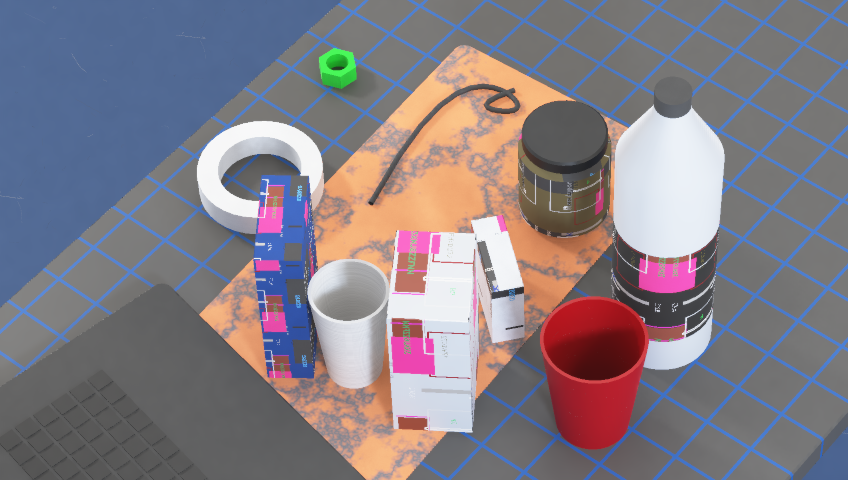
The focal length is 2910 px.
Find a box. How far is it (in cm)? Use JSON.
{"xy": [499, 280], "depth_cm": 247.3}
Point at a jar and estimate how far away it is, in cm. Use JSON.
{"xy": [564, 169], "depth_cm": 251.8}
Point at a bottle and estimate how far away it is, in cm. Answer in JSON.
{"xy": [668, 224], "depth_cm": 234.7}
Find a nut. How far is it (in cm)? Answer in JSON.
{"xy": [340, 75], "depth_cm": 270.3}
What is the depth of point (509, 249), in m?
2.494
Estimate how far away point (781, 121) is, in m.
2.673
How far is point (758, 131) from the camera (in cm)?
266.7
